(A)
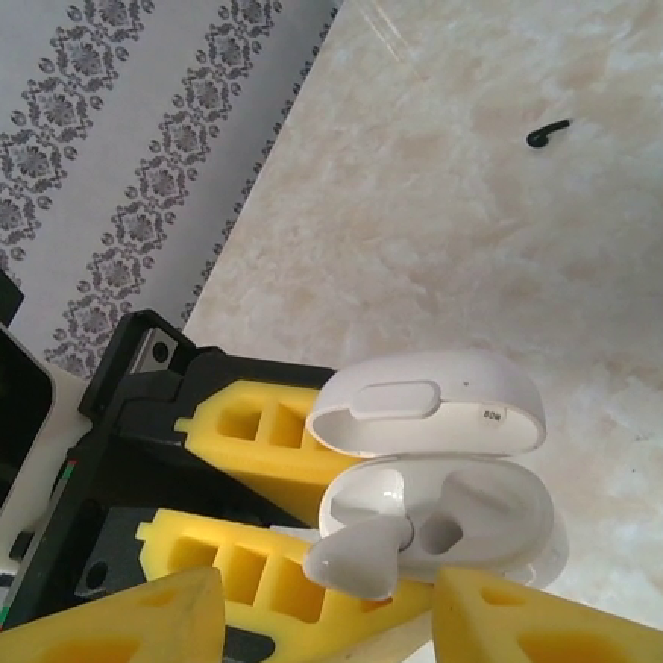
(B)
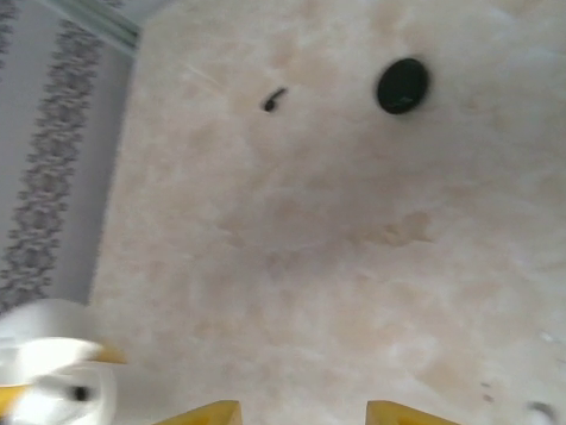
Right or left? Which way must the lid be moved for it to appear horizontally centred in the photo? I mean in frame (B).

right

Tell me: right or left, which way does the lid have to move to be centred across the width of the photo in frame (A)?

left

